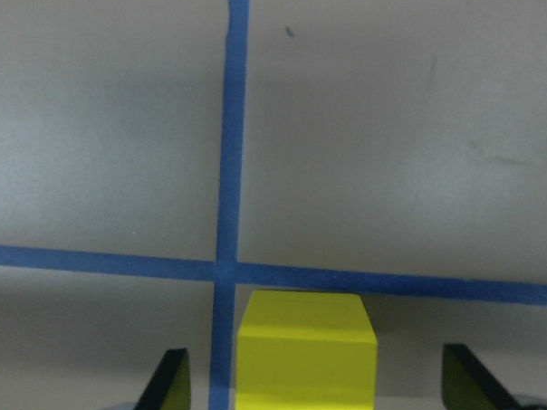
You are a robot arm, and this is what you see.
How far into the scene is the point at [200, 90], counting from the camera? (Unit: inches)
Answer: 7.5 inches
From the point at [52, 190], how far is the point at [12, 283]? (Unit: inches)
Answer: 2.0 inches
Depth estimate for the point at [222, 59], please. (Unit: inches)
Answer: 7.4 inches
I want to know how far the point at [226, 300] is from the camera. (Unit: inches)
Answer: 7.9 inches
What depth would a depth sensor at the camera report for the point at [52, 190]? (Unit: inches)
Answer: 7.9 inches
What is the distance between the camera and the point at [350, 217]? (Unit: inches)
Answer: 7.6 inches
